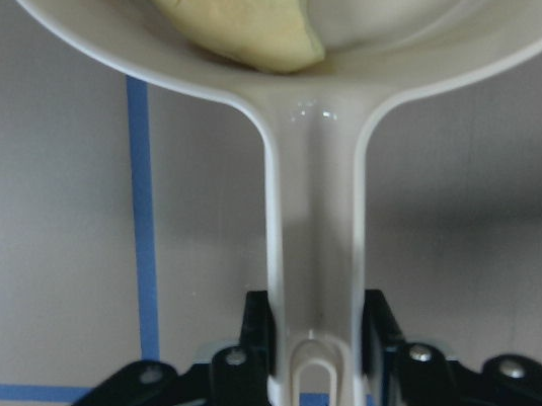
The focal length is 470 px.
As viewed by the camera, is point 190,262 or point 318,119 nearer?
point 318,119

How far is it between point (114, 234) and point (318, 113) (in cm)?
13.2

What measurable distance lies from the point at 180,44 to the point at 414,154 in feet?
0.385

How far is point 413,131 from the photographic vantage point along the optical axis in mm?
222

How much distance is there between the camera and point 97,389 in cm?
10.0

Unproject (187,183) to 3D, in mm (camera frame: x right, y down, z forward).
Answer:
(-40, -9, 232)

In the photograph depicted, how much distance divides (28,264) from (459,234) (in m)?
0.217

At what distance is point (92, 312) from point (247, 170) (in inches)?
4.32

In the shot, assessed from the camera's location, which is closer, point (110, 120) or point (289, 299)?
point (289, 299)

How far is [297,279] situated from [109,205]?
0.122m

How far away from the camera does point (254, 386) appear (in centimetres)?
9.9

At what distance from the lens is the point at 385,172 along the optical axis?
0.742ft

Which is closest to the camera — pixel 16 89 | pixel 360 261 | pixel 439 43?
pixel 360 261

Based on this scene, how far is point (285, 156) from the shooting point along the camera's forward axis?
0.505 ft

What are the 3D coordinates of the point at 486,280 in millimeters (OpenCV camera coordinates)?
(107, 39, 233)

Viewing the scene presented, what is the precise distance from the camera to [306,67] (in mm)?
191

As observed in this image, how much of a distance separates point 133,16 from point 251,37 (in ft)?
0.160

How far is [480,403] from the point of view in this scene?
8.3cm

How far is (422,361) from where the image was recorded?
0.107m

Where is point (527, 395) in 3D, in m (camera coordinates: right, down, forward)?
(0.052, 0.039, 0.095)

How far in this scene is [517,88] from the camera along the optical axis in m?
0.216

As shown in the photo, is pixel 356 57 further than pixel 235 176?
No

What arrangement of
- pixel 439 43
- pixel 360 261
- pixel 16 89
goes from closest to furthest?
pixel 360 261, pixel 439 43, pixel 16 89
